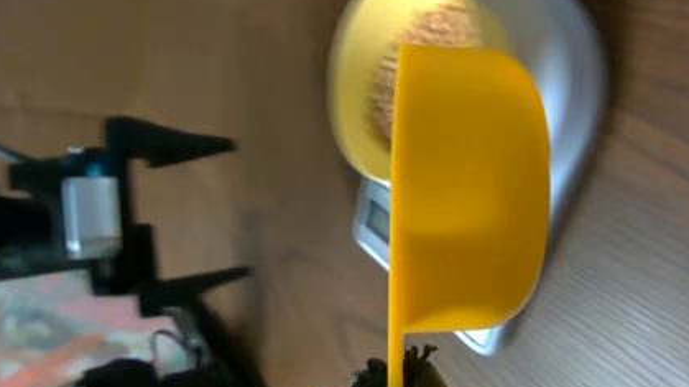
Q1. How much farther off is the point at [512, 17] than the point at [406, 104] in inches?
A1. 7.2 in.

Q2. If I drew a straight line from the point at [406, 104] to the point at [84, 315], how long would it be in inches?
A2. 49.7 in.

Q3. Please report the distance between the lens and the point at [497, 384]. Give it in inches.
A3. 13.4 in.

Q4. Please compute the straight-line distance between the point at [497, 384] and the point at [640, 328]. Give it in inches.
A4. 4.2 in.

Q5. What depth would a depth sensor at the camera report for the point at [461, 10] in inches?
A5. 11.8 in.

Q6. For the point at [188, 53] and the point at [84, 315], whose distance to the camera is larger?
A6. The point at [84, 315].

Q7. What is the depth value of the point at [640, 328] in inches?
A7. 10.4 in.

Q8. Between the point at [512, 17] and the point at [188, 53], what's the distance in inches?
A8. 23.8 in.

